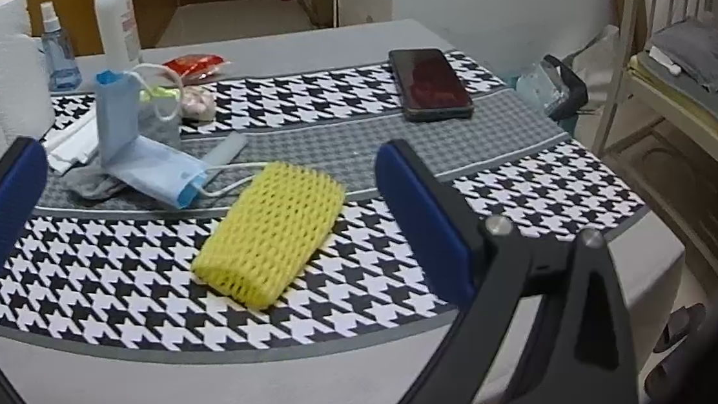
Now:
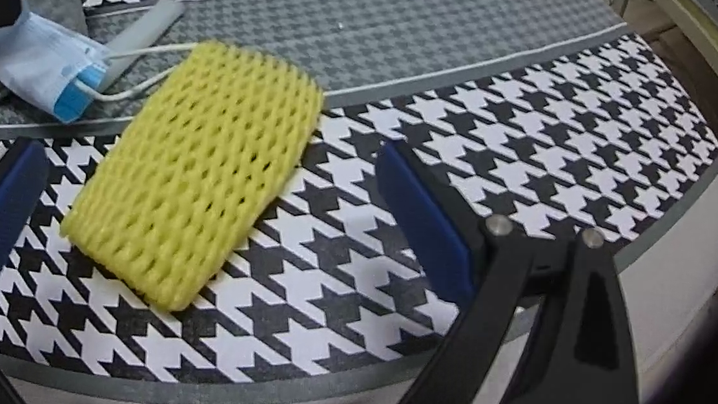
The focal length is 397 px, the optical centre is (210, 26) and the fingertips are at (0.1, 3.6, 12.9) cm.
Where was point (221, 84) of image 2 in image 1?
[287, 185]
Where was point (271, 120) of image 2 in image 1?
[317, 204]
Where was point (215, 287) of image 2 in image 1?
[286, 295]
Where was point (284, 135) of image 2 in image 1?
[324, 212]
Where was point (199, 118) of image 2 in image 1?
[276, 203]
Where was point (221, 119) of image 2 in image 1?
[289, 203]
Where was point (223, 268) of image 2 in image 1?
[290, 285]
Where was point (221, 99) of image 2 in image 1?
[288, 193]
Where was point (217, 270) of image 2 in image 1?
[287, 286]
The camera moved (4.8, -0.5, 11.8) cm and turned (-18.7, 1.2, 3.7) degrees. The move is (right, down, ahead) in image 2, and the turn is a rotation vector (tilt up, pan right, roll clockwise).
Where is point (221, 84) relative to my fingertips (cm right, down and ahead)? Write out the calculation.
Same point in image 1: (287, 185)
Lens distortion: too large to triangulate
Depth ≈ 16.5 cm
Right of the camera = (x - centre x) · depth / focal length = (221 - 210) · 16.5 / 397 = 0.5 cm
Down from the camera = (y - centre y) · depth / focal length = (84 - 26) · 16.5 / 397 = 2.4 cm
Offset = (right, down, depth) - fingertips = (0.5, 2.4, 16.5) - (0.1, 3.6, 12.9) = (0.4, -1.2, 3.6) cm
Between the fingers? no
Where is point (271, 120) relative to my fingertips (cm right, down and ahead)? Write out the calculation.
Same point in image 1: (317, 204)
Lens distortion: too large to triangulate
Depth ≈ 15.0 cm
Right of the camera = (x - centre x) · depth / focal length = (271 - 210) · 15.0 / 397 = 2.3 cm
Down from the camera = (y - centre y) · depth / focal length = (120 - 26) · 15.0 / 397 = 3.6 cm
Offset = (right, down, depth) - fingertips = (2.3, 3.6, 15.0) - (0.1, 3.6, 12.9) = (2.2, 0.0, 2.1) cm
Between the fingers? no
